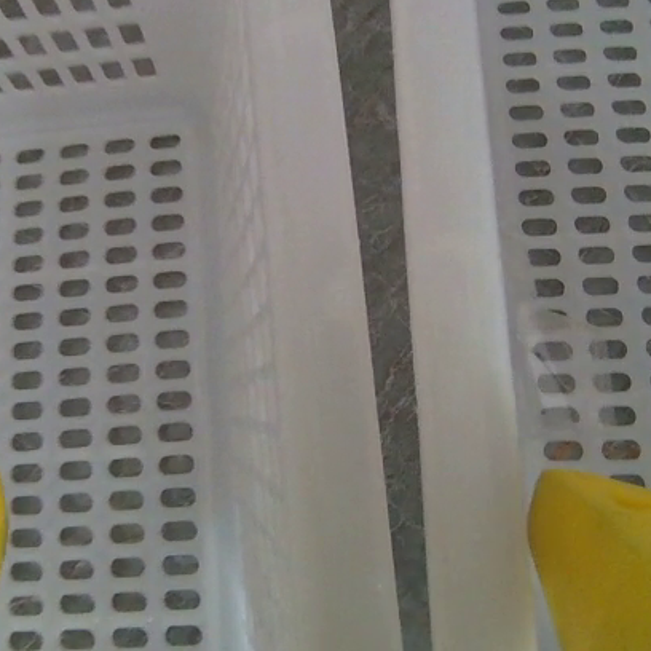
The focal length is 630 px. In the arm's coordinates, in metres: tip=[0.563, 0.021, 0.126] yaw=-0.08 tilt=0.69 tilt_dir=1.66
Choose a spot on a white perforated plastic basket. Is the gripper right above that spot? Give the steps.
White perforated plastic basket: pixel (584, 35)
Spot straight below the gripper: (268, 497)
Error right in the image ≈ 0.091 m
Error up in the image ≈ 0.130 m
Image right, in the arm's axes = (cos(yaw), sin(yaw)) = (cos(-0.08), sin(-0.08)) = (0.997, -0.080)
Image up, in the arm's axes = (-sin(yaw), cos(yaw)) = (0.080, 0.997)
Move = error right × image right + error up × image up = 0.091 × (0.997, -0.080) + 0.130 × (0.080, 0.997) = (0.101, 0.122) m
Target = tip + move = (0.563, 0.021) + (0.101, 0.122) = (0.664, 0.143) m
Length of the move = √(0.101² + 0.122²) = 0.158 m
Lined up (within 0.02 m)? 0.158 ≥ 0.02, so no
